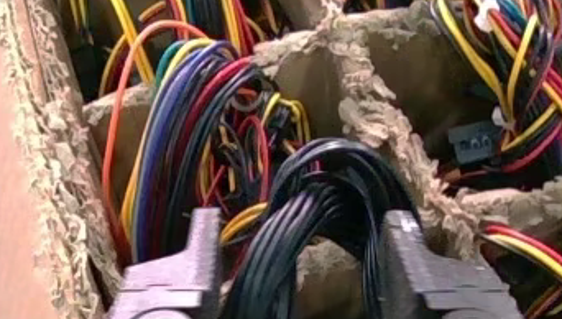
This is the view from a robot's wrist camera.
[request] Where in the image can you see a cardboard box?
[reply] 18,153
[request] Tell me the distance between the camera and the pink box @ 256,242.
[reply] pink box not visible
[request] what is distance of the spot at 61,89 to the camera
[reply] 22.8cm
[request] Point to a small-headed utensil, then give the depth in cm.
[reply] not in this picture
